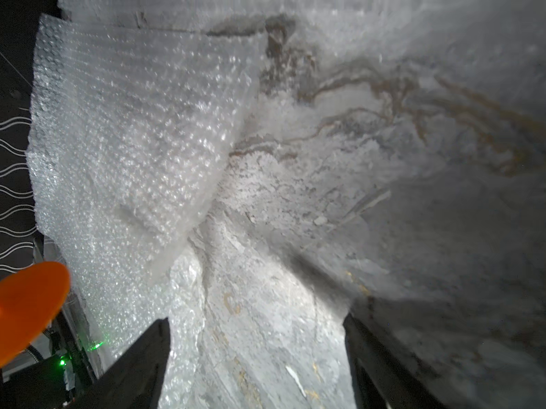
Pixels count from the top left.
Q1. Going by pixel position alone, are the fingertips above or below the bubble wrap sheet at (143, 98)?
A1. In the picture, the fingertips are below the bubble wrap sheet at (143, 98).

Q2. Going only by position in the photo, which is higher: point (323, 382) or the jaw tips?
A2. The jaw tips are higher in the photo.

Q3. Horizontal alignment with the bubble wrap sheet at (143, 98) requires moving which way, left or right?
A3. Left.

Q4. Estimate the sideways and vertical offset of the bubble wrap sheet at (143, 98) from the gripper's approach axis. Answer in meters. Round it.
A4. Go 0.09 m left and 0.08 m up.

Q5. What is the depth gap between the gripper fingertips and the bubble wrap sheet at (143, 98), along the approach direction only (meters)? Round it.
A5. It's 0.14 m.

